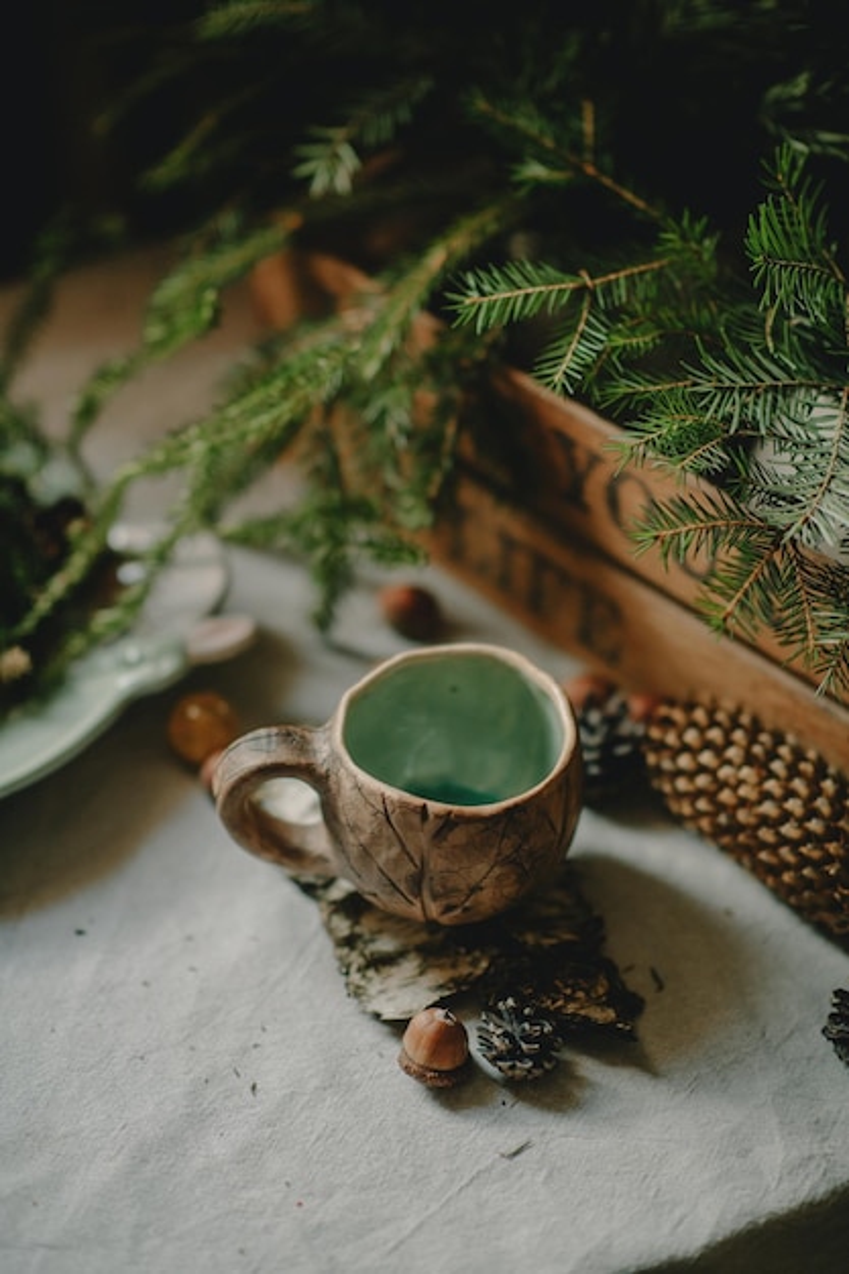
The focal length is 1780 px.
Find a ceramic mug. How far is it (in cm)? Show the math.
Position in the image: (422, 782)
Endpoints: (218, 811), (581, 766)
Apparent span = sqrt((581 - 218)**2 + (811 - 766)**2) = 366 px
Actual span ~ 12.0 cm
Depth = focal length * actual span / apparent span = 1780 * 12.0 / 366 = 58.4 cm
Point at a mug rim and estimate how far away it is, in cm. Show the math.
Position in the image: (465, 650)
Endpoints: (336, 711), (577, 723)
Apparent span = sqrt((577 - 336)**2 + (723 - 711)**2) = 241 px
Actual span ~ 8.0 cm
Depth = focal length * actual span / apparent span = 1780 * 8.0 / 241 = 59.1 cm
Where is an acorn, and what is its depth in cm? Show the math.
Position in the image: (434, 1049)
Endpoints: (430, 1008), (440, 1087)
Apparent span = sqrt((440 - 430)**2 + (1087 - 1008)**2) = 80 px
Actual span ~ 2.5 cm
Depth = focal length * actual span / apparent span = 1780 * 2.5 / 80 = 55.6 cm
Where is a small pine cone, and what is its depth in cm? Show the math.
Position in the image: (605, 737)
Endpoints: (595, 676), (615, 794)
Apparent span = sqrt((615 - 595)**2 + (794 - 676)**2) = 120 px
Actual span ~ 4.4 cm
Depth = focal length * actual span / apparent span = 1780 * 4.4 / 120 = 65.3 cm
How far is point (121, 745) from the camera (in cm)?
68.9
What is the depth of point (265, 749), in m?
0.571
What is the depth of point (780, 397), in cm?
56.0
